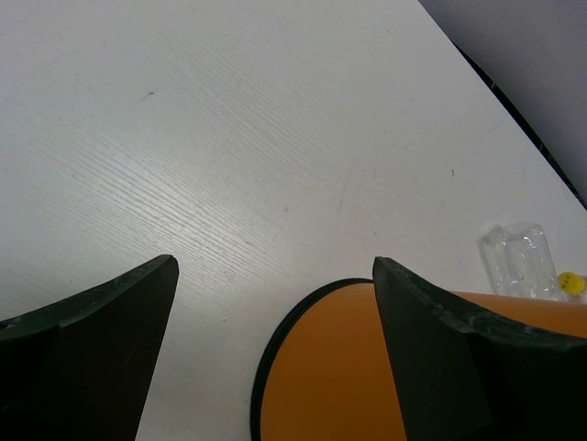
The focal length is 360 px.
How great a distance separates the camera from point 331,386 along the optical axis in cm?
24.3

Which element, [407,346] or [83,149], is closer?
[407,346]

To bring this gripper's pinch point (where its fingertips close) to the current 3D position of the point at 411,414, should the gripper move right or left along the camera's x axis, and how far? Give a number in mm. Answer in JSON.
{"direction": "right", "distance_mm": 42}

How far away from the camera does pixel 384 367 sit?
21.8 cm

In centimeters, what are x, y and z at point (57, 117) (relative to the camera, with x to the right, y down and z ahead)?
(-16.9, -7.9, 26.2)

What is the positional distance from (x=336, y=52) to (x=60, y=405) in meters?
0.405

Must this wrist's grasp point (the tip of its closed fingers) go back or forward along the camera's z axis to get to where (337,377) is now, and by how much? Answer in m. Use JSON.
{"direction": "forward", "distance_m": 0.094}

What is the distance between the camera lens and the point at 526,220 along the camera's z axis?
55.2cm

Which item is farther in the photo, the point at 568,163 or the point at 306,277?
the point at 568,163

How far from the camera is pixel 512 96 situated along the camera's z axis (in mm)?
583

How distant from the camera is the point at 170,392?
282mm

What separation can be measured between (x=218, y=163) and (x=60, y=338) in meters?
0.256

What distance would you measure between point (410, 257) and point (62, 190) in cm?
35.4

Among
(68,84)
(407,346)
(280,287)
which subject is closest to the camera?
(407,346)

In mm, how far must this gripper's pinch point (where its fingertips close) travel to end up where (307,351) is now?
161

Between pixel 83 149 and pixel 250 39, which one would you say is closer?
pixel 83 149

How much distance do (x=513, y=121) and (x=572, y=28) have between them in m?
0.135

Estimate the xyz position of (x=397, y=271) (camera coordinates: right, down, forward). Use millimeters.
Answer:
(38, 16, 124)

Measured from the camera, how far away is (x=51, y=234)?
0.833 feet

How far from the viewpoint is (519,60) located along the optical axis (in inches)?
20.57

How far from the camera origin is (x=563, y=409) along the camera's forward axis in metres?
0.052

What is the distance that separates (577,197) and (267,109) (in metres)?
0.667

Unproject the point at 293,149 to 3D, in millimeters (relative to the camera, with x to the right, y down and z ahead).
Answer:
(7, -74, 358)

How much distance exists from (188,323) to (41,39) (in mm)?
241

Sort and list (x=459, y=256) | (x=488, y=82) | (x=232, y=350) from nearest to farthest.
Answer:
(x=232, y=350) → (x=459, y=256) → (x=488, y=82)

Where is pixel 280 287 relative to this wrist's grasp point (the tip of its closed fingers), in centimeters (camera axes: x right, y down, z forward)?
(-0.1, 4.2, 18.8)

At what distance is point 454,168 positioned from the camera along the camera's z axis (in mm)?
476
